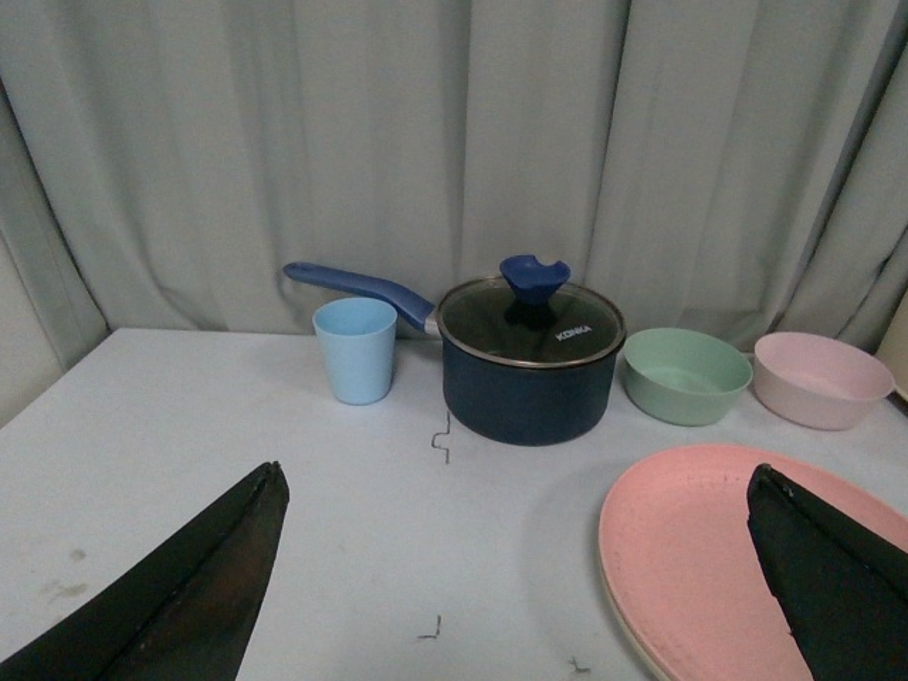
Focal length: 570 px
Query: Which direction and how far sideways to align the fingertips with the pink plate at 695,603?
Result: right 14.6 centimeters
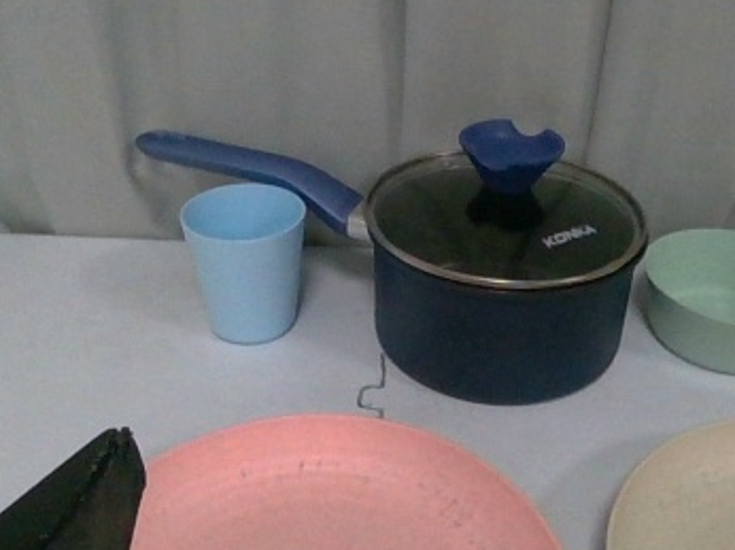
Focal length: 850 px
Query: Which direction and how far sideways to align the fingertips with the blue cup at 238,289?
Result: left 10.2 centimeters
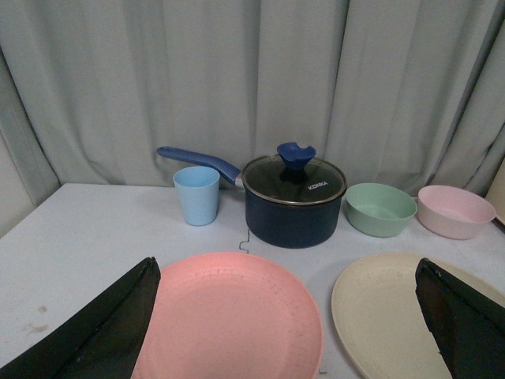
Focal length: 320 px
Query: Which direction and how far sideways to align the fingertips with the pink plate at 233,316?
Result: left 3.1 centimeters
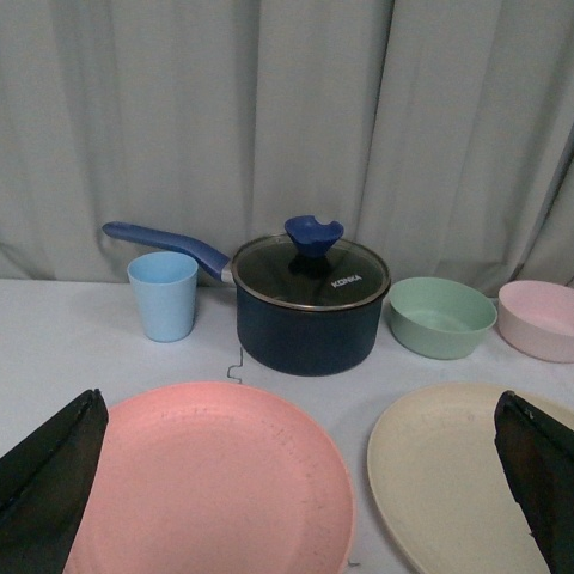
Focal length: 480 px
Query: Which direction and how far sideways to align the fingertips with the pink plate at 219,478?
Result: left 3.1 centimeters
